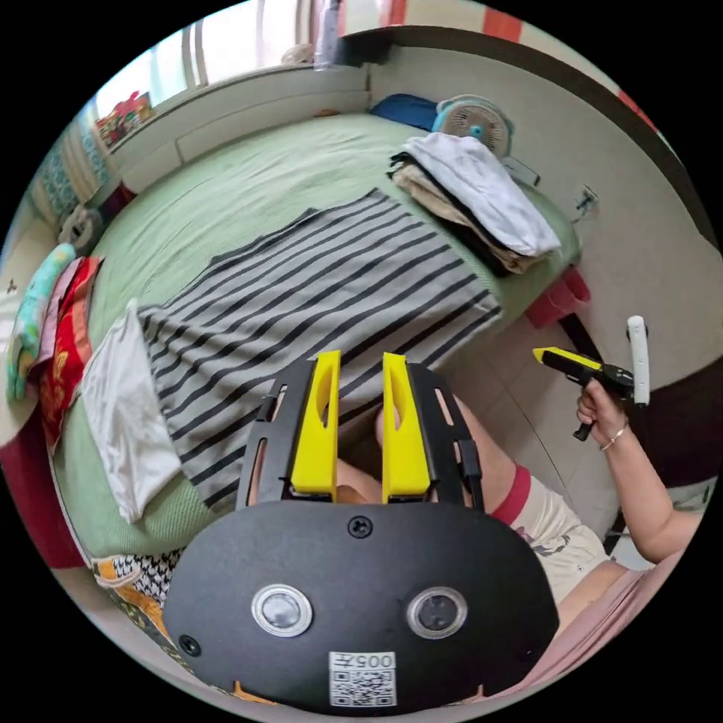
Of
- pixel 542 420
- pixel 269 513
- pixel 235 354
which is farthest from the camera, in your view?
pixel 542 420

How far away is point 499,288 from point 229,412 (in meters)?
0.597

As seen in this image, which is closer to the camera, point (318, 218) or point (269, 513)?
point (269, 513)

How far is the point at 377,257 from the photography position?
399 mm

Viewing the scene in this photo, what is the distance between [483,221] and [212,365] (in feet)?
1.898

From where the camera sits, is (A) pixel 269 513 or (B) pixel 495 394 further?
(B) pixel 495 394

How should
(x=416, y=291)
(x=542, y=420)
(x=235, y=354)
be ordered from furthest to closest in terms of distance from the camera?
(x=542, y=420) → (x=416, y=291) → (x=235, y=354)

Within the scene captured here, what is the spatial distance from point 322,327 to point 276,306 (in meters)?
0.101

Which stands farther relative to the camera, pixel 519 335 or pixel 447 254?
pixel 519 335

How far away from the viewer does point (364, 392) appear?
31.8 cm

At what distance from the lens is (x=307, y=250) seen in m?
0.395

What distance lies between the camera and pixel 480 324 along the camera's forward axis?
38.3 centimetres

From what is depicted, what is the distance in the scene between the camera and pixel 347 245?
1.329ft

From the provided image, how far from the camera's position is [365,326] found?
1.114 ft

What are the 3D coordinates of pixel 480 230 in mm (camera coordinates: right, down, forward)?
(247, -288, 356)

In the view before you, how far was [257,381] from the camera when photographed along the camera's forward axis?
1.011 feet

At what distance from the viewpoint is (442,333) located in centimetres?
36.1

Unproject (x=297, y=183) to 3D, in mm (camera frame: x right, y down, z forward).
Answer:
(-204, -560, 488)

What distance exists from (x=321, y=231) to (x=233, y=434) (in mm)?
444

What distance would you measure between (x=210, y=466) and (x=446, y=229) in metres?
0.711

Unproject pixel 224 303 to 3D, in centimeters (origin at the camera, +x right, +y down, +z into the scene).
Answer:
(-26.9, -12.0, 34.4)

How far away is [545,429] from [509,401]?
339 millimetres

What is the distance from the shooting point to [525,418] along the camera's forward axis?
36.37 inches
